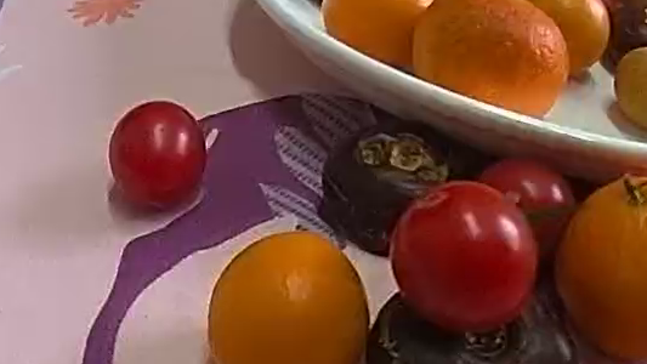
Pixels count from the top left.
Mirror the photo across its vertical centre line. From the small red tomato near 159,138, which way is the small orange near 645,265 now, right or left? Left
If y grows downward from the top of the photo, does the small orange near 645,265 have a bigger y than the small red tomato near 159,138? Yes
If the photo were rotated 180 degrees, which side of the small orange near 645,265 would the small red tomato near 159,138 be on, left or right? Right
